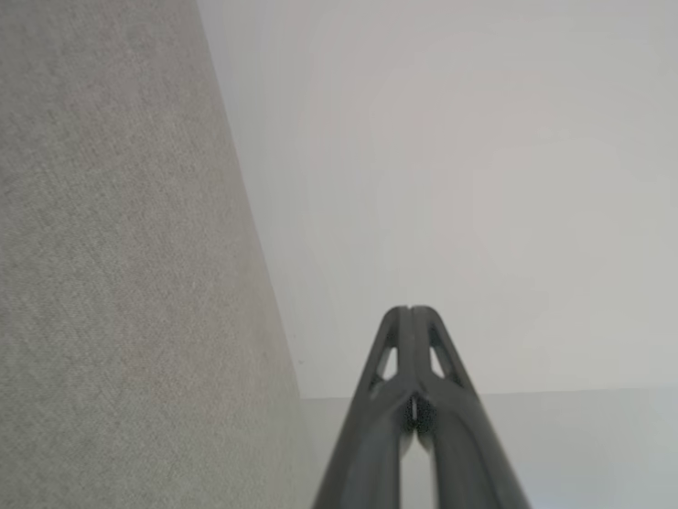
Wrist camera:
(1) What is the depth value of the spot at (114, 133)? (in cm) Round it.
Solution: Roughly 25 cm.
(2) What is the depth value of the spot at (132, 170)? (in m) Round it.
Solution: Roughly 0.26 m.
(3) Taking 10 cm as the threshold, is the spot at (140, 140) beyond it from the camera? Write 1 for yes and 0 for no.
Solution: 1
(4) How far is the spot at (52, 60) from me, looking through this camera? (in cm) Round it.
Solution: Roughly 21 cm.
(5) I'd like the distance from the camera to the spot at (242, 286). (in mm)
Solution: Roughly 417 mm.
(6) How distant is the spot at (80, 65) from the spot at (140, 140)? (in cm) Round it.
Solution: Roughly 5 cm.
